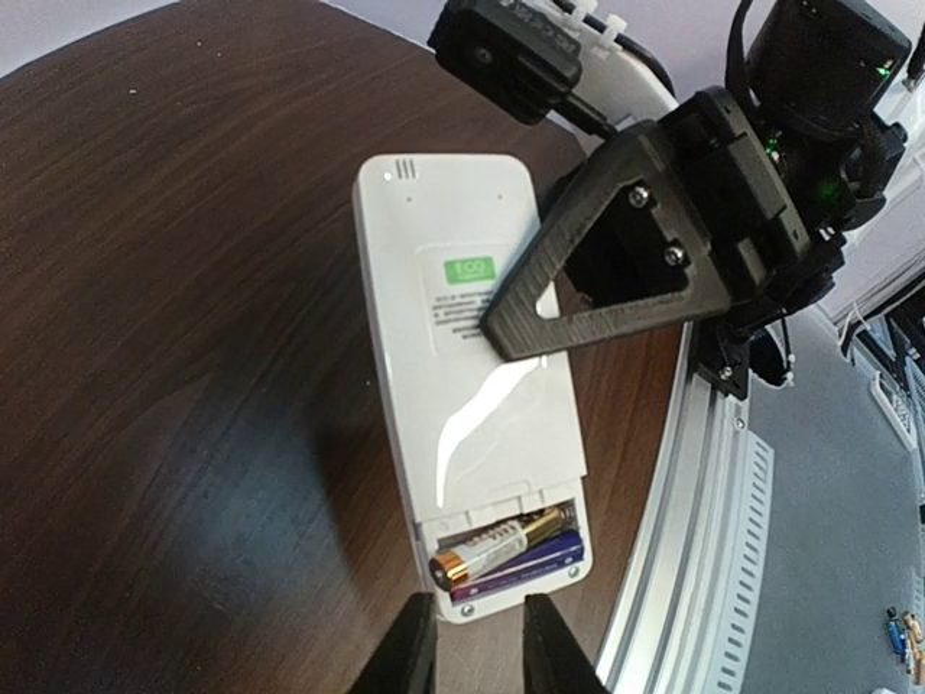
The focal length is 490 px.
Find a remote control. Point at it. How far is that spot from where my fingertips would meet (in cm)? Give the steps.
Where the fingertips would meet: pixel (480, 613), depth: about 9.3 cm
Remote control: pixel (463, 362), depth: about 12.9 cm
Forward = object depth - fingertip depth = 12.9 - 9.3 = 3.6 cm
Right of the fingertips: about -0.4 cm
Down from the fingertips: about -5.3 cm
Distance = sqrt(forward^2 + right^2 + down^2) = sqrt(3.6^2 + (-0.4)^2 + (-5.3)^2) = 6.4 cm
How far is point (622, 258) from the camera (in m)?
0.159
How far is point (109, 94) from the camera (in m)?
0.305
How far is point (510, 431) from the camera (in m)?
0.133
